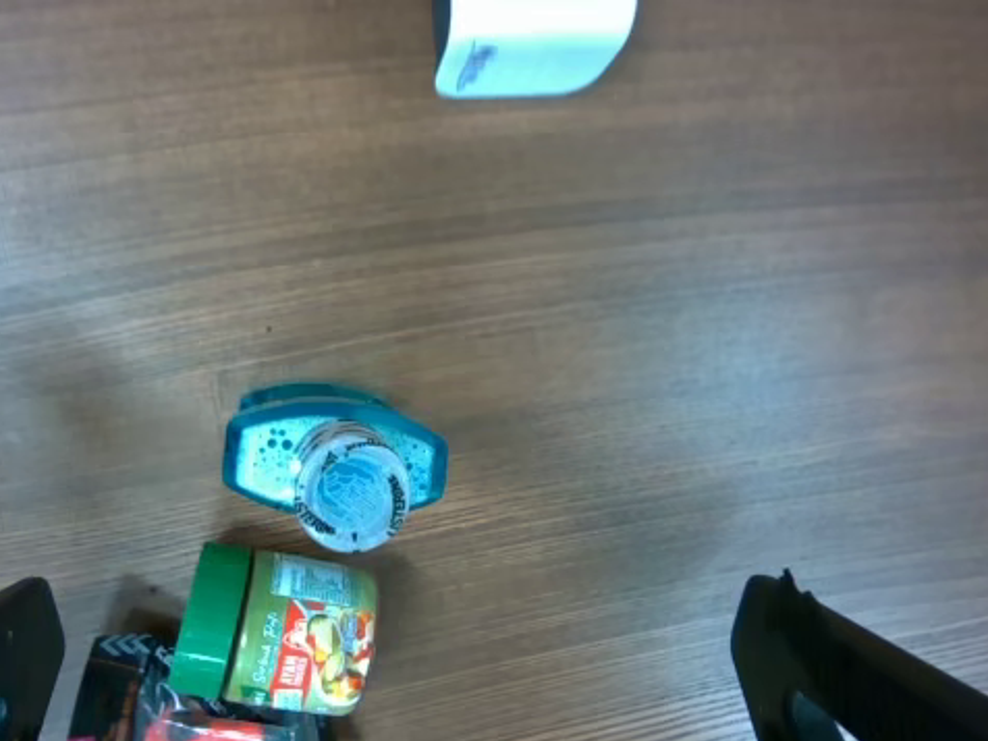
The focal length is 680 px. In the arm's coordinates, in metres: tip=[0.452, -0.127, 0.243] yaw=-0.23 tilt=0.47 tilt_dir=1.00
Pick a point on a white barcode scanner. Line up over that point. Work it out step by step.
White barcode scanner: pixel (519, 48)
Going straight down, the gripper lands at: (342, 498)
Gap right in the image ≈ 0.091 m
Gap up in the image ≈ 0.182 m
Image right, in the arm's axes = (cos(yaw), sin(yaw)) = (cos(-0.23), sin(-0.23)) = (0.974, -0.228)
Image up, in the arm's axes = (-sin(yaw), cos(yaw)) = (0.228, 0.974)
Move = gap right · image right + gap up · image up = 0.091 · (0.974, -0.228) + 0.182 · (0.228, 0.974) = (0.130, 0.157) m
New position = tip + move = (0.452, -0.127) + (0.130, 0.157) = (0.582, 0.030) m
Distance to move = √(0.130² + 0.157²) = 0.204 m
Already lined up (within 0.02 m)? 0.204 ≥ 0.02, so no
